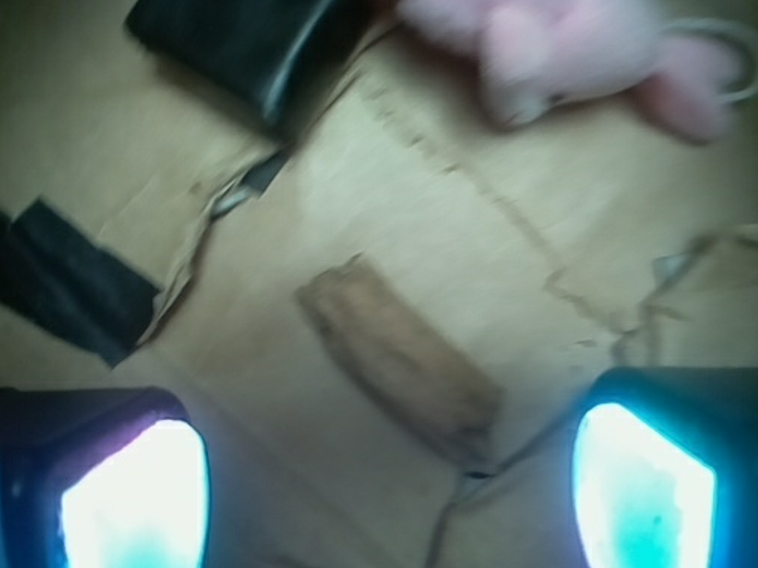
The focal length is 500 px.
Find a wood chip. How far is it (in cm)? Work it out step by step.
Position in the image: (395, 360)
Edges: (314, 276), (490, 443)
Apparent span = sqrt((490 - 314)**2 + (443 - 276)**2) = 243 px
Real span ~ 6.3 cm
Depth = focal length * real span / apparent span = 500 * 6.3 / 243 = 13.0 cm
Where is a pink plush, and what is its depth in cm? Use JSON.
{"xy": [538, 8], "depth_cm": 9.7}
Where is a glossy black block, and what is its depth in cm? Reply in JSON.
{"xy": [241, 8], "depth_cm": 11.1}
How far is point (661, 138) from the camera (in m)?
0.133
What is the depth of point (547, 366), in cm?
13.0
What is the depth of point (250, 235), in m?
0.133
